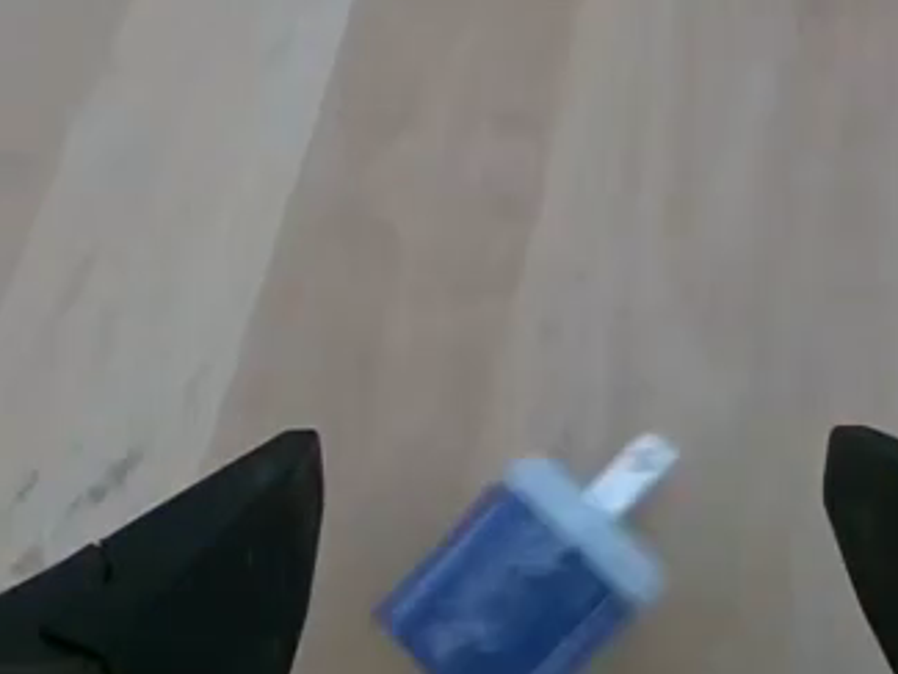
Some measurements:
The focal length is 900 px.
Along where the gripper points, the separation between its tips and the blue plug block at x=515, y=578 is 0.8 cm.
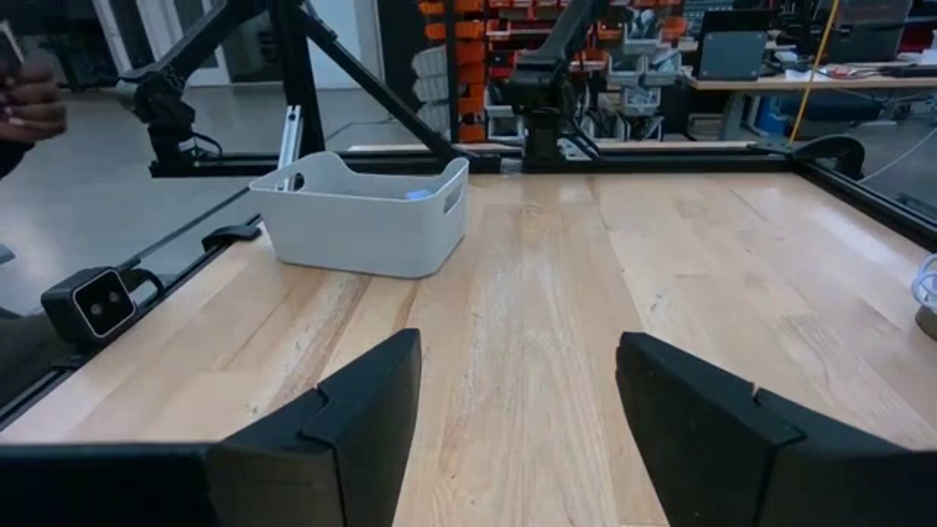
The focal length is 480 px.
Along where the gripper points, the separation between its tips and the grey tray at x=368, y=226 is 33.0 cm.
